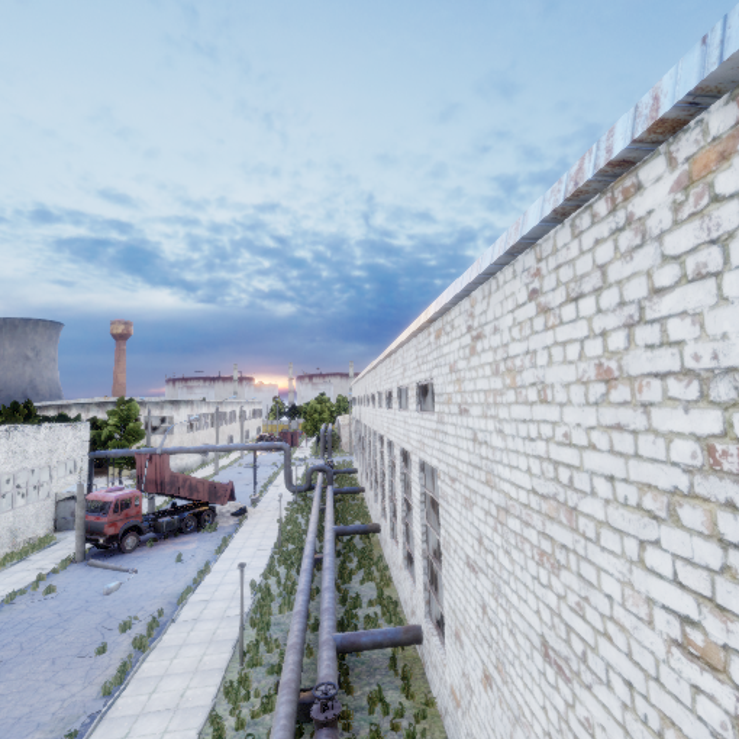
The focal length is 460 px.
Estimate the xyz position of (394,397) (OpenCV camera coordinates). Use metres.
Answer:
(1.26, 1.26, 21.37)

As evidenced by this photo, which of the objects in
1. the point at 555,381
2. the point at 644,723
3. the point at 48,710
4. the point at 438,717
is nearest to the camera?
the point at 644,723

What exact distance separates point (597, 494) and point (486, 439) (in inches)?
146

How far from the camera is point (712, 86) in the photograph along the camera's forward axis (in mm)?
2997

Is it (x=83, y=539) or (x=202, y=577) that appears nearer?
(x=202, y=577)

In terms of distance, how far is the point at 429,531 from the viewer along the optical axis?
51.3 feet

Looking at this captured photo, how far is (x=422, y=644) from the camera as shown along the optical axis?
16031mm

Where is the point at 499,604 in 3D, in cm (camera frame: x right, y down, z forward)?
(235, 417, 835)

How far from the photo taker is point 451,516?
11585 millimetres

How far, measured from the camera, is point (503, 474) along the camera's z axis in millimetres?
7887

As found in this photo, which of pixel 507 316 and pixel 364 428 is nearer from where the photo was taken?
pixel 507 316

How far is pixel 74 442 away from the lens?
131ft

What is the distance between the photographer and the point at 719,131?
316 cm

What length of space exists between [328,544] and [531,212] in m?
23.5

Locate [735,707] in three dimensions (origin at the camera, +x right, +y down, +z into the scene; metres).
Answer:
(2.70, 2.48, 3.35)

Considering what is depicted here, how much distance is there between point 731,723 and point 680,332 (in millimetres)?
2948

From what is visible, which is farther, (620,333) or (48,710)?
(48,710)

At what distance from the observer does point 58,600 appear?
78.8ft

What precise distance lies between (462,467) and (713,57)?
867 centimetres

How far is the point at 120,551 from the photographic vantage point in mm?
30494

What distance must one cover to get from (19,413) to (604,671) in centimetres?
5528

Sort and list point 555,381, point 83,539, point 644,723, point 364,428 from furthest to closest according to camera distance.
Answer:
point 364,428, point 83,539, point 555,381, point 644,723

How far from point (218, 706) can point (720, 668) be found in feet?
50.9
